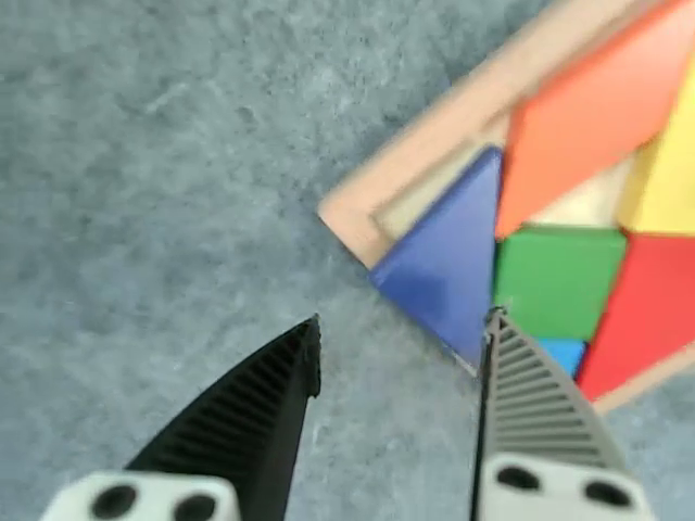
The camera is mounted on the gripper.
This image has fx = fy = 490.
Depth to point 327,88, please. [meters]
Point 327,88 has a depth from the camera of 0.124 m.
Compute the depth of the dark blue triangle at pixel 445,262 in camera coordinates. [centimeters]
The dark blue triangle at pixel 445,262 sits 13.5 cm from the camera.
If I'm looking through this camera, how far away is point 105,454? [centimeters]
The distance between the lens and point 105,454 is 18.7 cm.
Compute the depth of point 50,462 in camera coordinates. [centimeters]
The z-distance from the camera to point 50,462 is 19.0 cm.
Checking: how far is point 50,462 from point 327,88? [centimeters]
Between point 50,462 and point 327,88, the distance is 17.6 cm.
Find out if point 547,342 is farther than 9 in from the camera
No
